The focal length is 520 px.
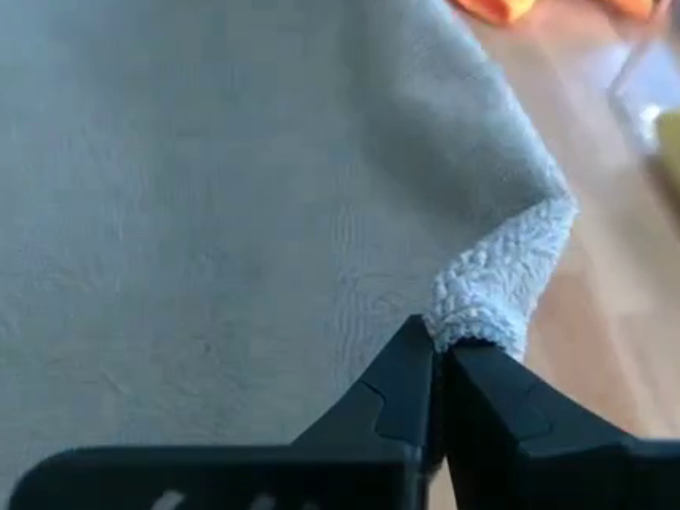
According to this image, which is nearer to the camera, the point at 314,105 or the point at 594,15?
the point at 314,105

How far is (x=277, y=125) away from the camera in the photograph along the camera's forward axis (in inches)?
8.86

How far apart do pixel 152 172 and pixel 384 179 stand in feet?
0.295

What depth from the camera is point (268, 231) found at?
0.646 ft

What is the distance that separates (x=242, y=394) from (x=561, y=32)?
1.177ft

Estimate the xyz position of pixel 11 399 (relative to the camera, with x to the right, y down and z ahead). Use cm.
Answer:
(-8.8, 3.9, 14.7)

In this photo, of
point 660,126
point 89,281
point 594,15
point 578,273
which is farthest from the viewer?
point 594,15

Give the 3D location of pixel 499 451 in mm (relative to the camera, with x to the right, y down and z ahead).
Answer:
(19, 24, 60)

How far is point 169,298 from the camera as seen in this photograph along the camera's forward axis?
175 mm

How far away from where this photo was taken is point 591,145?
0.961ft

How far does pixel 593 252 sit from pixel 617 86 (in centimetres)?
17.5

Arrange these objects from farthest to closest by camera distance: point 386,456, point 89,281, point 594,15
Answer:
point 594,15
point 89,281
point 386,456

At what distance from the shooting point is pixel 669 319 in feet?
0.733

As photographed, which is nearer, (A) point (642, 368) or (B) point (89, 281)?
(B) point (89, 281)

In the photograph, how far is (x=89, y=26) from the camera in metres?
0.243

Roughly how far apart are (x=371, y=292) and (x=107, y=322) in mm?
85

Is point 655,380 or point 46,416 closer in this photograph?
point 46,416

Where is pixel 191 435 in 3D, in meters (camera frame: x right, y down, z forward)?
(-0.042, 0.052, 0.152)

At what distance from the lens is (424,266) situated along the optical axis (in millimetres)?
184

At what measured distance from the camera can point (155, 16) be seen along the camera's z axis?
25.1 cm

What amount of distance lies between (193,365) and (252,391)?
0.020 m

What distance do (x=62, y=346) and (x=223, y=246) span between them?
60 millimetres

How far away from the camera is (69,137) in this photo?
20.6 cm
